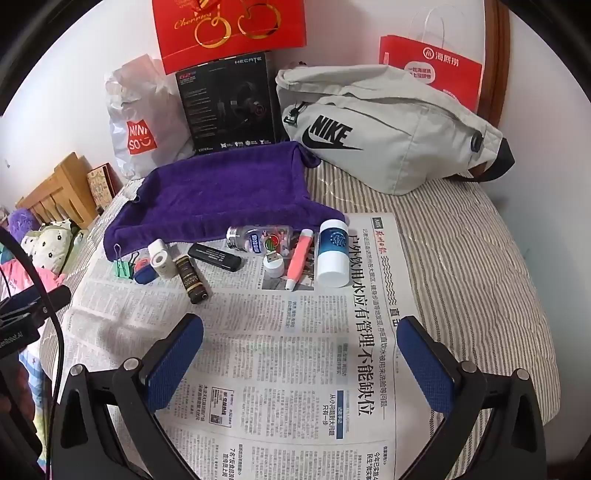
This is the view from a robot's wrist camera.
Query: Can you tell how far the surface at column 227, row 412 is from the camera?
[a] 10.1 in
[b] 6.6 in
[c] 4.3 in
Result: b
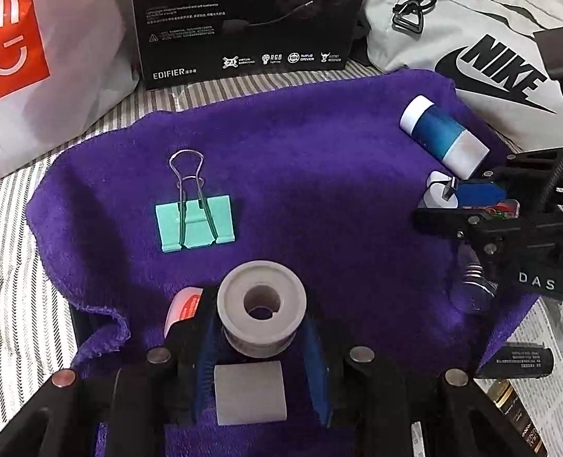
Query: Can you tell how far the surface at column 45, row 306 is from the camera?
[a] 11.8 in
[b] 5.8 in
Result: b
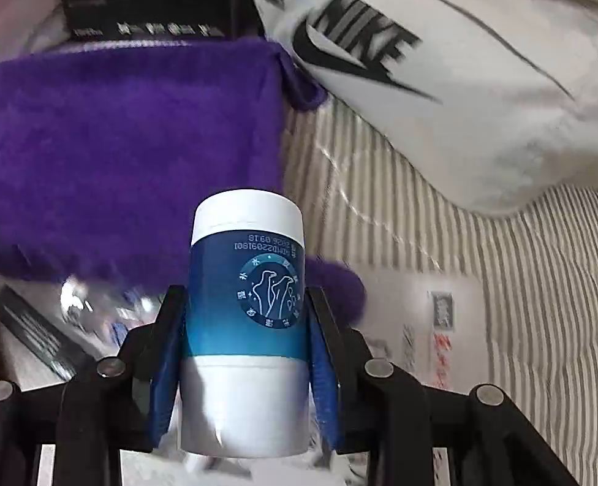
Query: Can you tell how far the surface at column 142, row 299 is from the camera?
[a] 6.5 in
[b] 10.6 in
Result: a
